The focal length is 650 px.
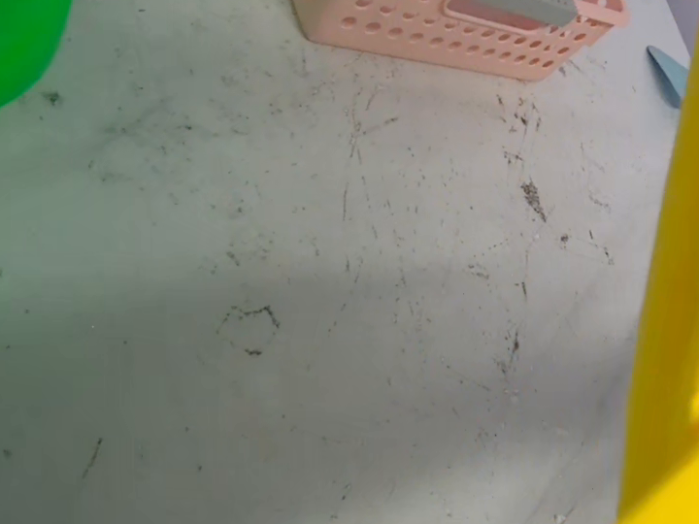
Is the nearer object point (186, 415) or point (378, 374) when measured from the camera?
point (186, 415)

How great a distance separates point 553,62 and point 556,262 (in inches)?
5.45

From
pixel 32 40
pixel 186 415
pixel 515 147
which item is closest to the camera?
pixel 32 40

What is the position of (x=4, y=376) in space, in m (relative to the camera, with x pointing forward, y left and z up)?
(0.252, 0.105, -0.037)

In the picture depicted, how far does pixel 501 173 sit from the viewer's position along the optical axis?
0.418 metres

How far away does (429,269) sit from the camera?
0.355m

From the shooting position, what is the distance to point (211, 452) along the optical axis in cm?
26.7

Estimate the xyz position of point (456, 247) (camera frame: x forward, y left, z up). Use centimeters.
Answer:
(37.1, -6.1, 0.7)

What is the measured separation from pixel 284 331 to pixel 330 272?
1.50 inches

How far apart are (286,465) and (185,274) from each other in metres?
0.082

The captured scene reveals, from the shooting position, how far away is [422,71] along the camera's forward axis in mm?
422

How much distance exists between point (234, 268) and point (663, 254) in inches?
9.10

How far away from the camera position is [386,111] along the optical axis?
390mm

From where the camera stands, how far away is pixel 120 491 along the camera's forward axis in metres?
0.250

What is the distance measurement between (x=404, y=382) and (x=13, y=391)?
5.72 inches

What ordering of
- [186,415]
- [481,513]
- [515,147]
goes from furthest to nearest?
[515,147] > [481,513] > [186,415]

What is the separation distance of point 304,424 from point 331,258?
7.8 centimetres

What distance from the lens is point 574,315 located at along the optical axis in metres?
0.395

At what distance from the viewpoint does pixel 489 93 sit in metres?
0.447

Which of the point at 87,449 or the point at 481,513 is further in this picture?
the point at 481,513

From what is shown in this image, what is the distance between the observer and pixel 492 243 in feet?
1.270

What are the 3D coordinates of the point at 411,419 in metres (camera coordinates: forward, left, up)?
(0.310, -0.029, -0.069)

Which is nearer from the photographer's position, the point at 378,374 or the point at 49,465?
the point at 49,465
